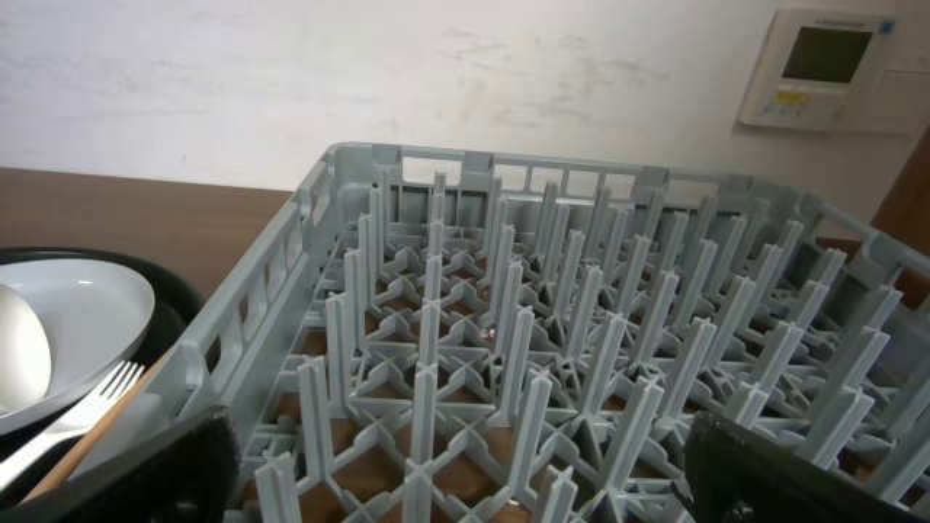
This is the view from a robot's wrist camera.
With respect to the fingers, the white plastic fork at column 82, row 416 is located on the left.
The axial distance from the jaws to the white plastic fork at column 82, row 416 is 14.1 cm.
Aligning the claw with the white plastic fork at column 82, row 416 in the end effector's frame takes 22.6 cm left and 12.9 cm down.
